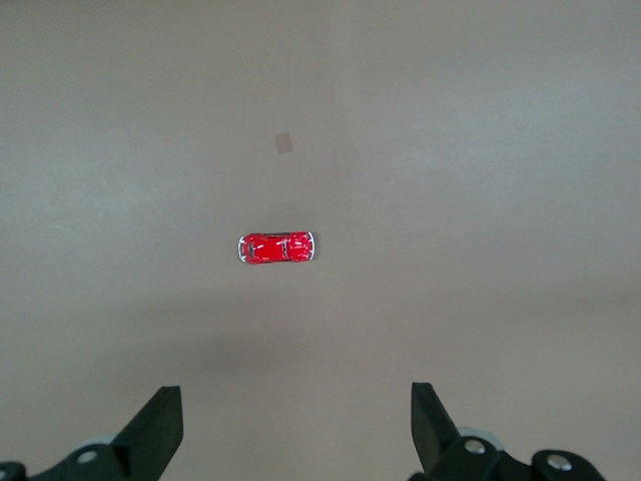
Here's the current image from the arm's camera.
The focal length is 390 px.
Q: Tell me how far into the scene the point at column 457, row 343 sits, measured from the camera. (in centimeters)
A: Estimated at 61.6 cm.
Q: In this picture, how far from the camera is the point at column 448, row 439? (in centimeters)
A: About 11.4 cm.
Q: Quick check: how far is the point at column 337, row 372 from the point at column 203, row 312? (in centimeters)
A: Close to 23.6 cm.
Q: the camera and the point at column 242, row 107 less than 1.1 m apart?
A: Yes
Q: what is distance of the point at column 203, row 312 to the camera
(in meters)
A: Close to 0.624 m.
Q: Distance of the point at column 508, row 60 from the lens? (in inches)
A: That's 22.5 in.
